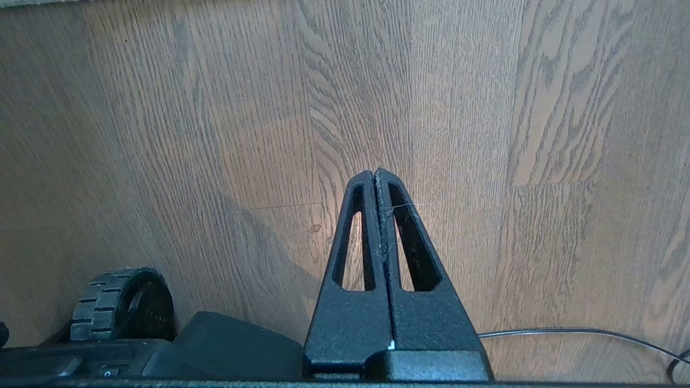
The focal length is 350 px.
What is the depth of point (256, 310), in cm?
55.3
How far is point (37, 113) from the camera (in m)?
0.43
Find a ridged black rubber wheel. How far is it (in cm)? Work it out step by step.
Pixel: (111, 317)
Endpoints: (77, 304), (172, 303)
Apparent size = sqrt((172 - 77)**2 + (304 - 303)**2) = 95 px
Real size ~ 12.1 cm
Depth = focal length * real size / apparent size = 350 * 12.1 / 95 = 44.6 cm
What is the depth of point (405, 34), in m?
0.39
